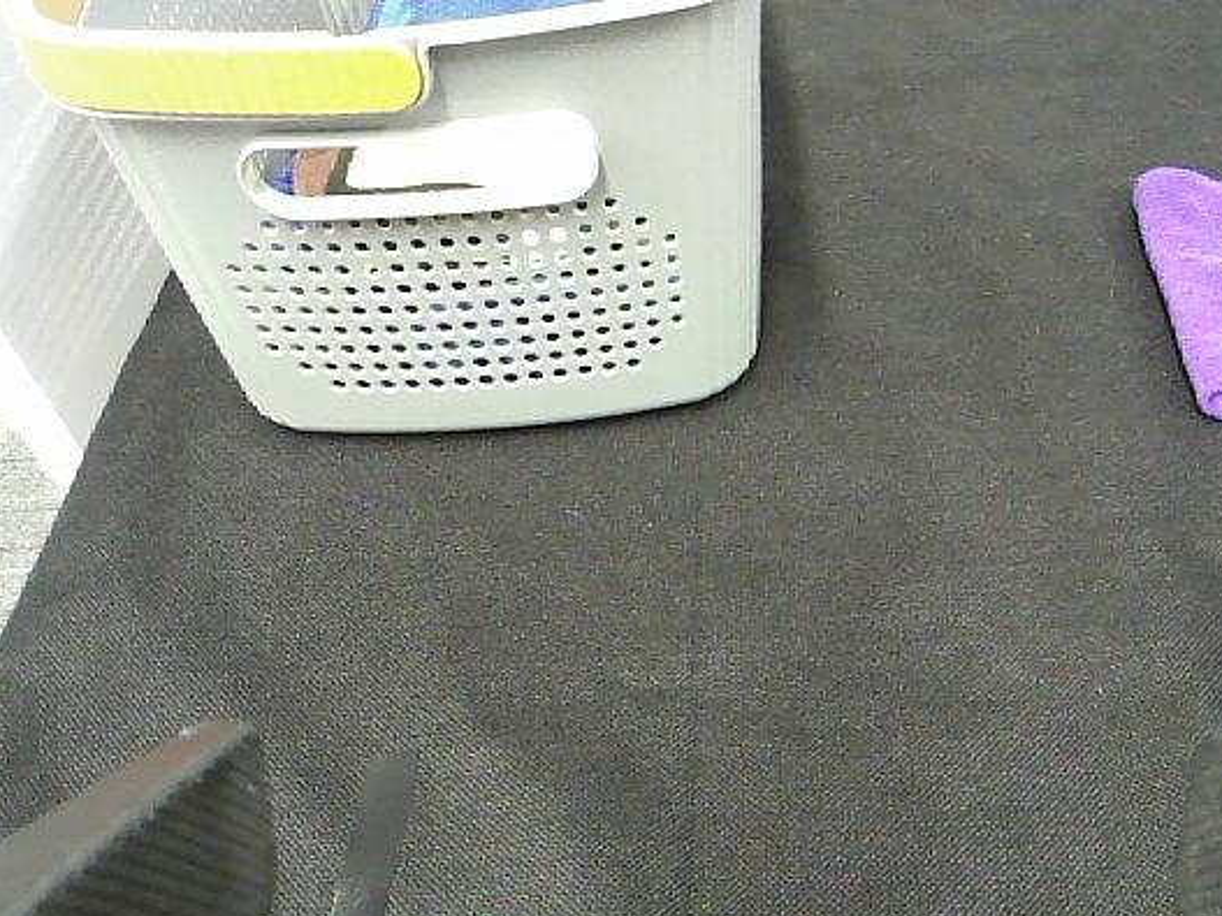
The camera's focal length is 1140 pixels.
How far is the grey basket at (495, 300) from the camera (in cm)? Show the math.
Real size ≈ 21.9 cm
Edges: (144, 216), (761, 216)
Size in pixels = 761 - 144 = 617 px
Depth = focal length · real size / size in pixels = 1140 · 21.9 / 617 = 40.5 cm
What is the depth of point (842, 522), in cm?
45.1
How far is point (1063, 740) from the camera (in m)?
0.386
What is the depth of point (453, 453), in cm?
48.8
